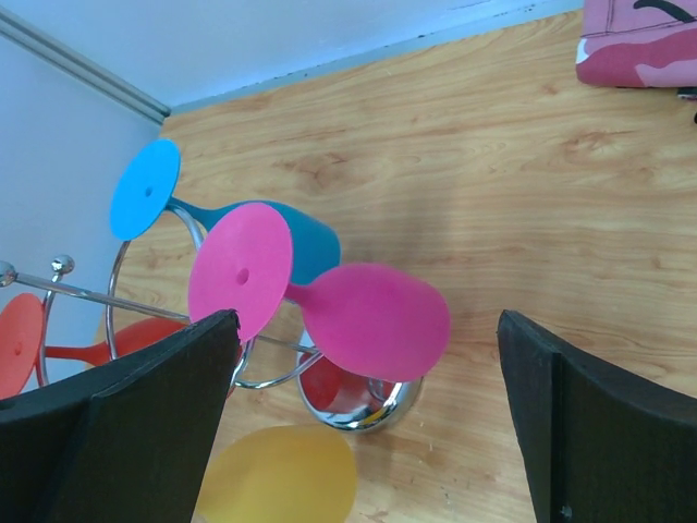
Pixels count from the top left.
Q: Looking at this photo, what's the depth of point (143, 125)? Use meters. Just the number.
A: 0.914
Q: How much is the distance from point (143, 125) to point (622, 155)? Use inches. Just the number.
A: 33.0
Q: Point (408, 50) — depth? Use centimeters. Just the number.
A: 57.8
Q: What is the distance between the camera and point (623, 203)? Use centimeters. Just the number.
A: 36.2
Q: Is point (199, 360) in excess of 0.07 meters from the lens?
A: yes
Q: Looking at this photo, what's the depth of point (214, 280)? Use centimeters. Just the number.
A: 25.3
